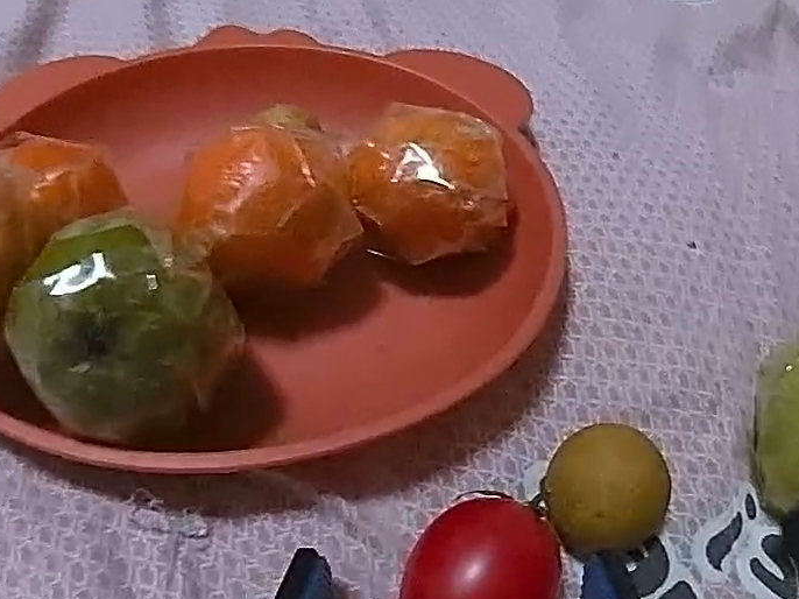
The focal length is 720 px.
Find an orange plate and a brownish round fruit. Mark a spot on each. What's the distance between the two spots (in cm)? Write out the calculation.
Orange plate: pixel (337, 445), depth ~ 12.6 cm
Brownish round fruit: pixel (608, 490), depth ~ 13.4 cm
Gap in the image plane ~ 5.1 cm
Depth gap = 13.4 - 12.6 = 0.8 cm
Straight-line distance = sqrt(gap in the image plane**2 + depth gap**2) = sqrt(5.1**2 + 0.8**2) = 5.2 cm
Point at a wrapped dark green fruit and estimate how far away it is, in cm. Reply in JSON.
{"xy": [121, 330], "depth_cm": 11.0}
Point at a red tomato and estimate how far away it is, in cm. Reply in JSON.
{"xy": [478, 597], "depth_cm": 12.0}
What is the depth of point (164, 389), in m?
0.118
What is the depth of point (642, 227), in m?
0.185
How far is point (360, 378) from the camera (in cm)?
15.8
